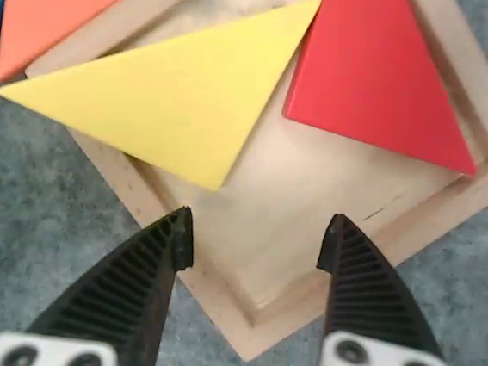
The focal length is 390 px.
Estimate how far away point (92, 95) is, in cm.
11.1
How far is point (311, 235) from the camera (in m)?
0.142
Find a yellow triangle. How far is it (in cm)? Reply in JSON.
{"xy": [172, 91], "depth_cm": 12.1}
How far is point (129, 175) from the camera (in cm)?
13.3
